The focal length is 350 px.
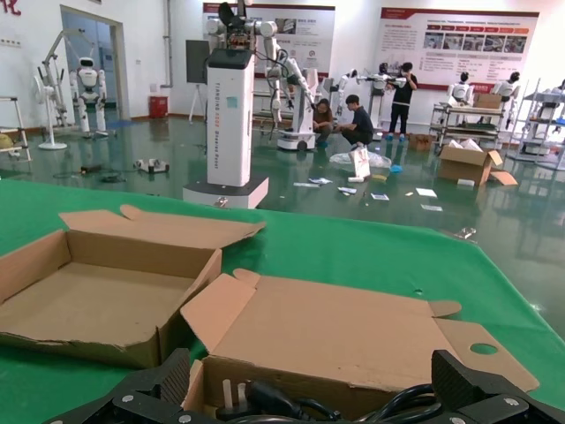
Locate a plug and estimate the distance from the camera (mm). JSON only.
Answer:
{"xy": [257, 398], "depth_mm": 262}

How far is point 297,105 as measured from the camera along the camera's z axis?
5.095 metres

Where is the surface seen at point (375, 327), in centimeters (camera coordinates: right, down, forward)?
(10.2, 12.6, 38.5)

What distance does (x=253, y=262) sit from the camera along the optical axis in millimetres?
561

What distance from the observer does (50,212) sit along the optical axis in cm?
70.5

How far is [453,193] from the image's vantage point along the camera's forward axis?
3.852 meters

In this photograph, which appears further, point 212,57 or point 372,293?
point 212,57

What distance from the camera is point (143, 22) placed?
6.337 m

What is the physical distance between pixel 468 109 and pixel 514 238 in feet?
11.798

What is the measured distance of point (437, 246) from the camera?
65.8cm

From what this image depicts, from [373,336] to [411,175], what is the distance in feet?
14.623

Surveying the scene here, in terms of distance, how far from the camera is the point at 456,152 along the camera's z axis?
14.284 ft

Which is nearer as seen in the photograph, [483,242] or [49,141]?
[483,242]

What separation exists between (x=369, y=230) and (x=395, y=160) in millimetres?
4883

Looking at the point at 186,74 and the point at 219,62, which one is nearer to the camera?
the point at 219,62

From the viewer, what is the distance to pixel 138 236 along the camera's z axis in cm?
52.2

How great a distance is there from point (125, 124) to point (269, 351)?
7.188 meters

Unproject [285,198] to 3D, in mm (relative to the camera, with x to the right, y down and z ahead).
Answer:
(11, -152, 3344)
